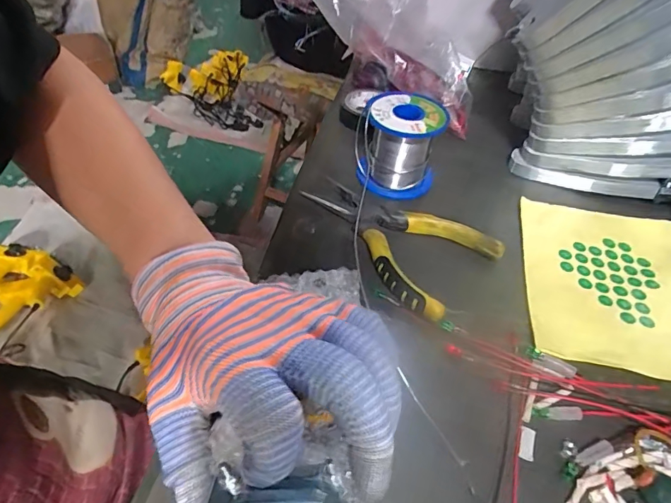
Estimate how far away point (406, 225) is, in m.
0.324
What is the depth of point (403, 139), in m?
0.344
